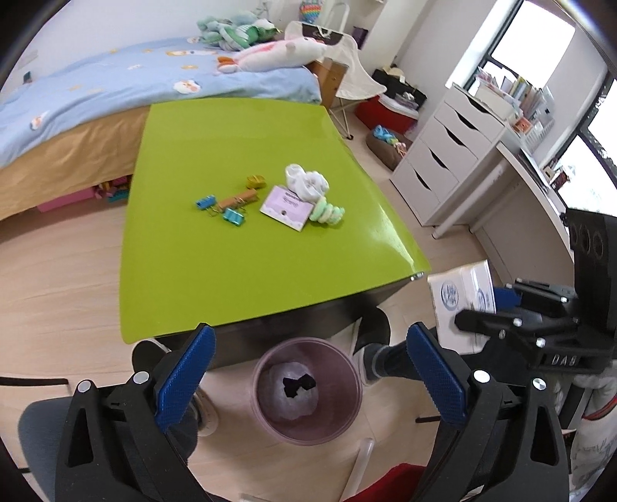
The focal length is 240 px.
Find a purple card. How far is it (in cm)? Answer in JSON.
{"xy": [285, 207], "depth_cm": 32.5}
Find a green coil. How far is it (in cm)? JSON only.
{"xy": [328, 211], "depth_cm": 32.8}
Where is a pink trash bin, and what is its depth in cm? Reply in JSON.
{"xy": [307, 390], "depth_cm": 53.6}
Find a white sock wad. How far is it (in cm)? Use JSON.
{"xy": [307, 182], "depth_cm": 32.4}
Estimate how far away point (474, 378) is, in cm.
6.3
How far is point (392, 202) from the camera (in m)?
1.142
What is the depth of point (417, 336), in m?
0.098
